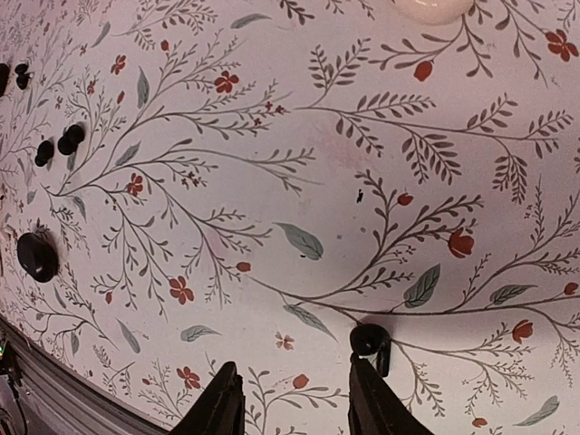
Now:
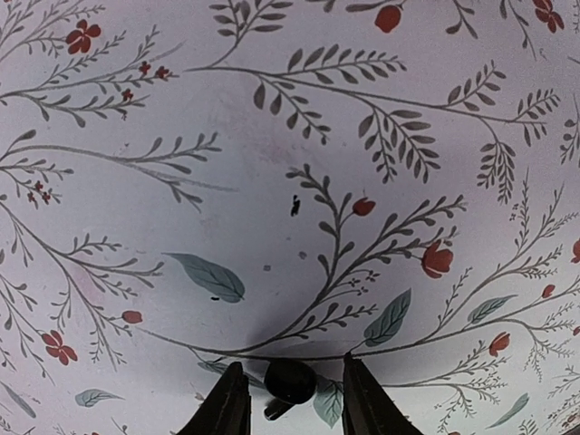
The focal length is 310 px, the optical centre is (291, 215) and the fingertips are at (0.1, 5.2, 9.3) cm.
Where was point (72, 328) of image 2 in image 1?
[196, 274]
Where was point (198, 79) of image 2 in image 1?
[302, 114]
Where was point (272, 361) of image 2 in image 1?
[335, 309]
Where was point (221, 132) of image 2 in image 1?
[316, 148]
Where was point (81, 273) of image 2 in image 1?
[213, 234]
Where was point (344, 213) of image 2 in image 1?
[392, 203]
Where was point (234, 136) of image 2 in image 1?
[323, 150]
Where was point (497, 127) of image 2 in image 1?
[510, 144]
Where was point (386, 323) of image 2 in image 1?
[420, 290]
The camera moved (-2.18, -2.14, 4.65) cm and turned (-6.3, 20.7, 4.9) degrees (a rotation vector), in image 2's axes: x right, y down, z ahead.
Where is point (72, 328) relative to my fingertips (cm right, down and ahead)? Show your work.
In image 1: (196, 274)
Lens distortion: too large to triangulate
Depth ≈ 9.6 cm
Right of the camera ≈ -8.7 cm
Down from the camera ≈ 4.5 cm
From the fingertips = (right, down, depth) − fingertips = (-8.7, 4.5, 9.6) − (0.1, 5.2, 9.3) = (-8.8, -0.7, 0.3) cm
Between the fingers? no
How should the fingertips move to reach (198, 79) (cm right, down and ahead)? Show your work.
In image 1: (302, 114)
Lens distortion: too large to triangulate
Depth ≈ 8.2 cm
Right of the camera ≈ -2.7 cm
Down from the camera ≈ -4.0 cm
From the fingertips = (right, down, depth) − fingertips = (-2.7, -4.0, 8.2) − (0.1, 5.2, 9.3) = (-2.8, -9.2, -1.1) cm
Between the fingers? no
